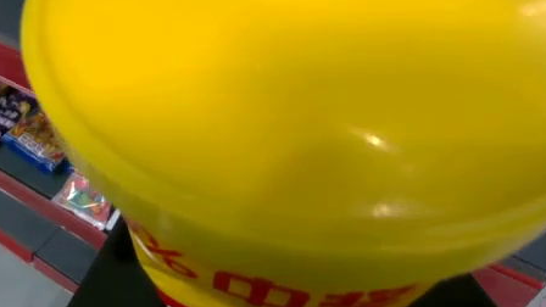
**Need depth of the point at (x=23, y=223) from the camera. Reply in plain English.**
Depth: 1110 millimetres.

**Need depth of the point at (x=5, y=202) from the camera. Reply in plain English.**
Depth: 1140 millimetres.

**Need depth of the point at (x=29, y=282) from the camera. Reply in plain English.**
Depth: 1094 millimetres.

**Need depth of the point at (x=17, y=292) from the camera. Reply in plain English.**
Depth: 1077 millimetres.

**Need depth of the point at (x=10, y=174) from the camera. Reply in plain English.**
Depth: 762 millimetres.

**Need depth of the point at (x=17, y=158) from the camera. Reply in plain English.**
Depth: 781 millimetres.

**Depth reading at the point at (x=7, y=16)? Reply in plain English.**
It's about 401 millimetres away.

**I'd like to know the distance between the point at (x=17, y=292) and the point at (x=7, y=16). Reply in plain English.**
It's about 985 millimetres.

